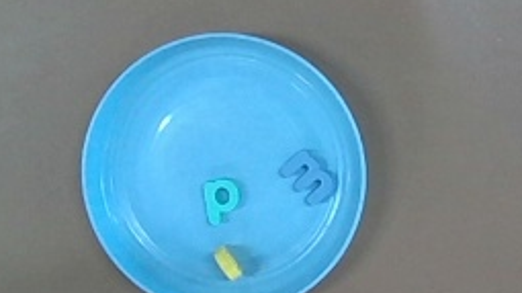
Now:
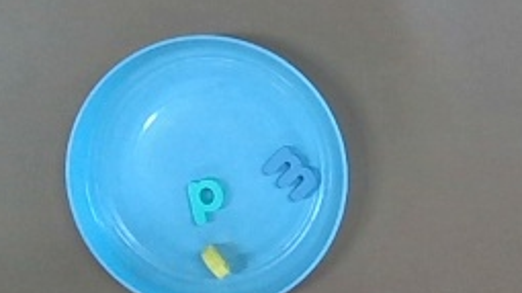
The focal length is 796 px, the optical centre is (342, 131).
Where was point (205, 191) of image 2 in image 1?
[221, 191]
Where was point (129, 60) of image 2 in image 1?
[152, 55]
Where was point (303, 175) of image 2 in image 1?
[321, 179]
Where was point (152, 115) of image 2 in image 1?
[171, 113]
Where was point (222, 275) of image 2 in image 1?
[234, 277]
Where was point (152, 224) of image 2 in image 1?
[166, 222]
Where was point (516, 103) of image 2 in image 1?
out of view
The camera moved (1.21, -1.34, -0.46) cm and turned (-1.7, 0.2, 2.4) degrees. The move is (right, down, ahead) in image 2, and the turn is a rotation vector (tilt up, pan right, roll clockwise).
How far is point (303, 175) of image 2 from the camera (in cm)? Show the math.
Match in image 1: (321, 179)
Lens distortion: small
Corrected for the turn = (321, 179) rotated by (1.7, -0.2, -2.4) degrees = (320, 156)
Disparity in y = 156 − 175 = -19 px
Pixels from centre = 156 − 131 = 25 px
Depth = (focal length × move down − pixels from centre × move ahead) ÷ disparity = (796 × (-1.34) − 25 × (-0.46)) ÷ (-19) = (-1066.64 − (-11.5)) ÷ (-19) = -1055.14 ÷ (-19) = 55.5 cm
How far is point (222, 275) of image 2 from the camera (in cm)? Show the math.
Match in image 1: (234, 277)
Lens distortion: small
Corrected for the turn = (234, 277) rotated by (1.7, -0.2, -2.4) degrees = (237, 257)
Disparity in y = 257 − 275 = -18 px
Pixels from centre = 257 − 131 = 126 px
Depth = (focal length × move down − pixels from centre × move ahead) ÷ disparity = (796 × (-1.34) − 126 × (-0.46)) ÷ (-18) = (-1066.64 − (-57.96)) ÷ (-18) = -1008.68 ÷ (-18) = 56.0 cm
